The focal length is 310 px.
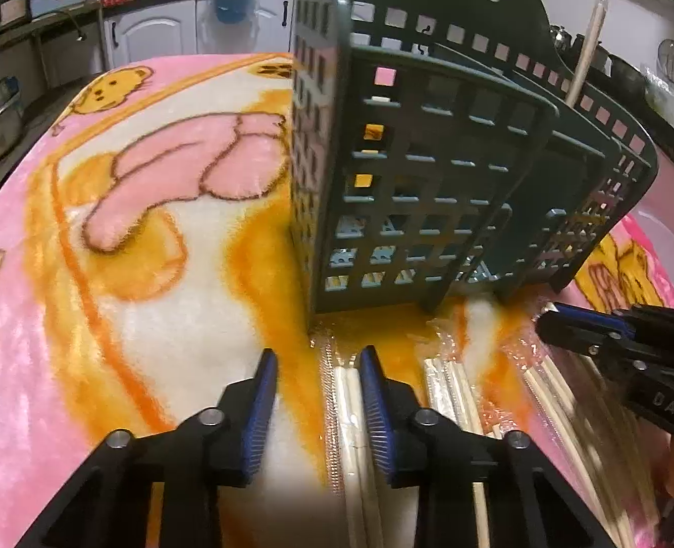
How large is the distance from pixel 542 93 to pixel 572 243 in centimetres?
8.2

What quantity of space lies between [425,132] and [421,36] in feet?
0.252

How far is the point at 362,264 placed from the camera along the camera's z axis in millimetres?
109

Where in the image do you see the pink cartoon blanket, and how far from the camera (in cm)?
(112, 228), 14.5 cm

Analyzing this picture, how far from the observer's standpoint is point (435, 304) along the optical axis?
13.8 centimetres

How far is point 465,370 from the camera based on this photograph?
0.127 m

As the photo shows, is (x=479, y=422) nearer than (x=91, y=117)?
Yes

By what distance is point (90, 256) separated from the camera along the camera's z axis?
130mm

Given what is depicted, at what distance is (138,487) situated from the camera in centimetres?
5.2

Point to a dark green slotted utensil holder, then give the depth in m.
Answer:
[441, 177], 0.083 m

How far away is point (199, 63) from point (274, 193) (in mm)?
371

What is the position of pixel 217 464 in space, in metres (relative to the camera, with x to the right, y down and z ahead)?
(-0.028, 0.046, 0.061)

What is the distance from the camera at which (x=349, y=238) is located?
96mm

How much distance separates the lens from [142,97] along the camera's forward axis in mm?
274

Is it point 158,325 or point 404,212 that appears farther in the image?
point 158,325

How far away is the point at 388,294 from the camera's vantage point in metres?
0.130

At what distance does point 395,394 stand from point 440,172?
6.7 cm

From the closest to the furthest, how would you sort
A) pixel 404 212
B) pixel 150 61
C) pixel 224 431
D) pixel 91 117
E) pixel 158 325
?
1. pixel 224 431
2. pixel 404 212
3. pixel 158 325
4. pixel 91 117
5. pixel 150 61

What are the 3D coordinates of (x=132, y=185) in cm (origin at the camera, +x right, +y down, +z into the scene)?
(-13.6, -6.2, 17.0)
